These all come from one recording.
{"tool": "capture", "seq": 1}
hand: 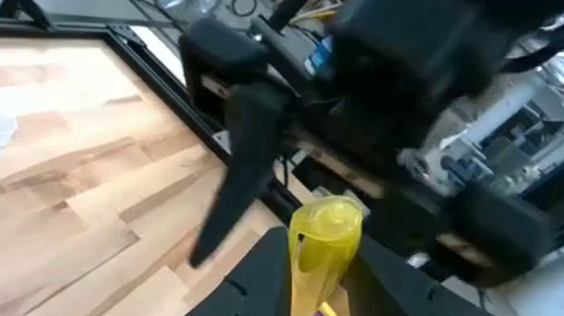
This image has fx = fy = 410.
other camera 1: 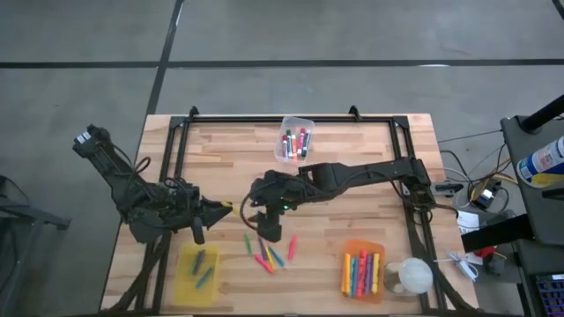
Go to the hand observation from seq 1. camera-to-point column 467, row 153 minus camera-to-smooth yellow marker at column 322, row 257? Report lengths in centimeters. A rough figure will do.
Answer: ~432 centimetres
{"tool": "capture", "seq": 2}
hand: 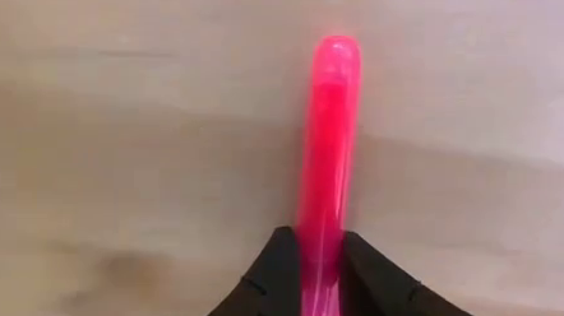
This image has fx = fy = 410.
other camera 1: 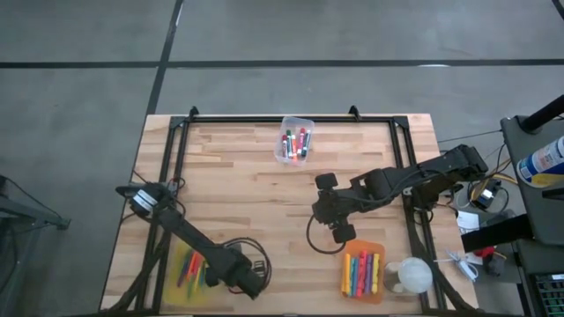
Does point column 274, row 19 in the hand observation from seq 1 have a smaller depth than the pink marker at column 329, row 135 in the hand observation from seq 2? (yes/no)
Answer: no
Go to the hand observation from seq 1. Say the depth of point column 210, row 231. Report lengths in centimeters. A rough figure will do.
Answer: ~18 centimetres
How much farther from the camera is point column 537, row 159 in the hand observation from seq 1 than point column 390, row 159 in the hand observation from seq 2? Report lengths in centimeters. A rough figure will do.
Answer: 428 centimetres
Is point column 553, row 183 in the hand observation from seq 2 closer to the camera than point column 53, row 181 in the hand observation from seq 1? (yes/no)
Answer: yes
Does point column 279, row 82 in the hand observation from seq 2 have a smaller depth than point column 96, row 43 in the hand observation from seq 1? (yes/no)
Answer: yes
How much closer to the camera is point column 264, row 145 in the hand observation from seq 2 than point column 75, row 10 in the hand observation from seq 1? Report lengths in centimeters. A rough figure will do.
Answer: 257 centimetres
